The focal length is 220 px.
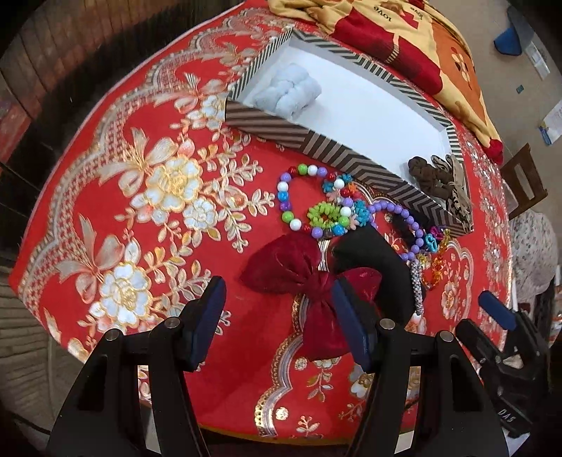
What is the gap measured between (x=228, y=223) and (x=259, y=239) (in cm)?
2.8

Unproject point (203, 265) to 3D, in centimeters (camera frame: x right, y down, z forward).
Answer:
(-5.8, 2.7, 16.0)

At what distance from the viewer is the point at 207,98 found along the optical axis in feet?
0.652

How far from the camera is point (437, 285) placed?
0.206 meters

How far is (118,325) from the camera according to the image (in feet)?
0.426

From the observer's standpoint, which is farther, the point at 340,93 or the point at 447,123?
the point at 447,123

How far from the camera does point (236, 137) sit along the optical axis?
19.3 centimetres

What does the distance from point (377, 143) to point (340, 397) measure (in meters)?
0.285

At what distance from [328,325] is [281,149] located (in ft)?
0.531

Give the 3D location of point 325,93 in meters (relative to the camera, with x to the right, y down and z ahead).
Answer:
(0.062, -0.178, 0.237)

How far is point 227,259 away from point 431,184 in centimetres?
25.0

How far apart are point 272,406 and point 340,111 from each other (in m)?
0.325

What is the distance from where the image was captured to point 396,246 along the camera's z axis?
0.675 ft

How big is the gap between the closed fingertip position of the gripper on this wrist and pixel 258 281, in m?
0.030

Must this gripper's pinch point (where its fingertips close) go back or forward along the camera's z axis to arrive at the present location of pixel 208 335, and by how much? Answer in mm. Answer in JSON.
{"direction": "back", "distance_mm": 45}

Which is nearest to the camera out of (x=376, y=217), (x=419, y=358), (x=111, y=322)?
(x=419, y=358)

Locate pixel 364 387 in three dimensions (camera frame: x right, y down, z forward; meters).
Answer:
(0.085, 0.155, 0.161)

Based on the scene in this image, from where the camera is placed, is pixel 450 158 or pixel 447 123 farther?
pixel 447 123

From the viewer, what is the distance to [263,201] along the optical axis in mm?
184

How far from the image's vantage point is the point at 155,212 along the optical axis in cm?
16.0

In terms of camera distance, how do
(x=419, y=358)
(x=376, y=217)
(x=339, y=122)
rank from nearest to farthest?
(x=419, y=358), (x=376, y=217), (x=339, y=122)

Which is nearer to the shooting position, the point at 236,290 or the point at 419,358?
the point at 419,358

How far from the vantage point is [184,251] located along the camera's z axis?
159mm

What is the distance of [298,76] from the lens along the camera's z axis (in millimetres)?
182

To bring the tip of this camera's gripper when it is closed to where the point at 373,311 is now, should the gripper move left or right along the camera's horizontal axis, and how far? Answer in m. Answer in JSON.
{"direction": "right", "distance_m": 0.043}

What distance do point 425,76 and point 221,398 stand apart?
629 millimetres

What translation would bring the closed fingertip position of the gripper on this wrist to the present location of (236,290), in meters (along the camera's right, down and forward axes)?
(-0.032, 0.012, 0.031)
